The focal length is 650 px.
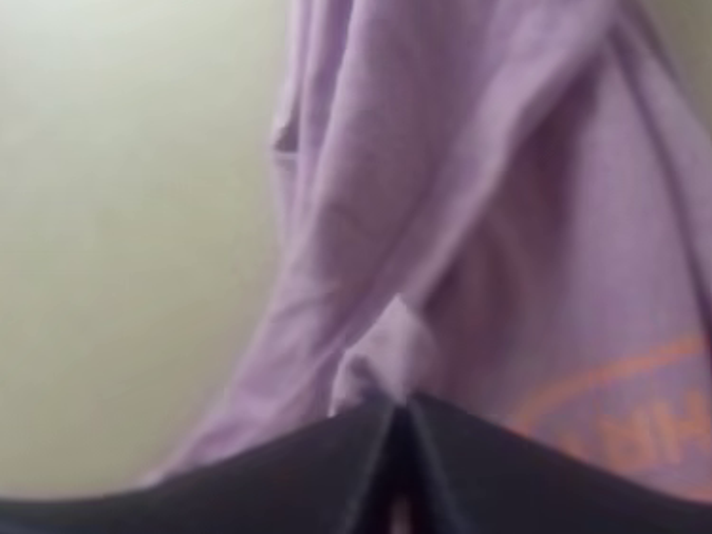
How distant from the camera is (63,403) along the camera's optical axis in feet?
0.624

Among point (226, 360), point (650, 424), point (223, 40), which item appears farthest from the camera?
point (223, 40)

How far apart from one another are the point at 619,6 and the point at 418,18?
0.219ft

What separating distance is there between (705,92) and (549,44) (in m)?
0.085

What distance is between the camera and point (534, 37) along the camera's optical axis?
18.0cm

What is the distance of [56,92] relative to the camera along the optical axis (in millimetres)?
217

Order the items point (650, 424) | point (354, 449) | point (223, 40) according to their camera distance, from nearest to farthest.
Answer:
point (354, 449), point (650, 424), point (223, 40)

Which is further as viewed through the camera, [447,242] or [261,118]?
[261,118]

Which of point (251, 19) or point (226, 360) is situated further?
point (251, 19)

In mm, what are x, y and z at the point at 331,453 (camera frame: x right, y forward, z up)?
(-3, 73, -21)

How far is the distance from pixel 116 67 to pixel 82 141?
3.1cm

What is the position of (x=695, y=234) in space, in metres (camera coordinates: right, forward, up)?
(0.100, 0.175, 0.009)

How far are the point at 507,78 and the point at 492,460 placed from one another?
14.0 cm

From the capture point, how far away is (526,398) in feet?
0.590

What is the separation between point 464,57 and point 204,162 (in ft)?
0.295

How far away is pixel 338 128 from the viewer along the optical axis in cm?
17.3

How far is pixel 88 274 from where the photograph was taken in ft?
0.657

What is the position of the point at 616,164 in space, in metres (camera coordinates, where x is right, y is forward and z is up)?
(0.075, 0.178, 0.030)

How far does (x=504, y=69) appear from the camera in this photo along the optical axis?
0.594ft

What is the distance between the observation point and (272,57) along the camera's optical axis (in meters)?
0.219

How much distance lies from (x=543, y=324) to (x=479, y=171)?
1.87 inches

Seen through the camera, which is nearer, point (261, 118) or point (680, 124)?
point (680, 124)

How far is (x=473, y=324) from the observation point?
18.1cm
